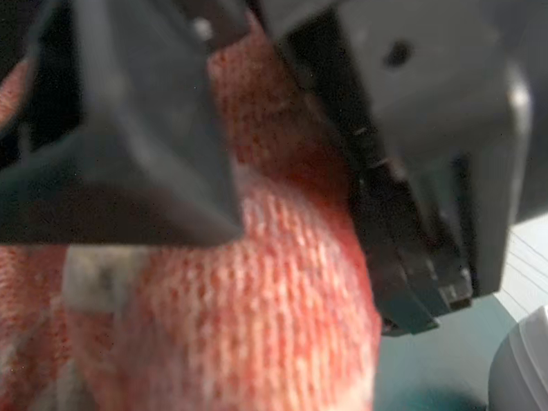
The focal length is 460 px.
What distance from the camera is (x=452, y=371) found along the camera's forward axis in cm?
29.6

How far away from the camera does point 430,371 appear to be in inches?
10.75

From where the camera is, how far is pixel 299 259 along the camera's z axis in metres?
0.070

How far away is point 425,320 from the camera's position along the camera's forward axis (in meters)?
0.106

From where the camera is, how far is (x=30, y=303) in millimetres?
108

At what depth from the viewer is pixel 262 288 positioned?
0.220ft

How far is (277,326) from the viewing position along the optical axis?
0.213 feet
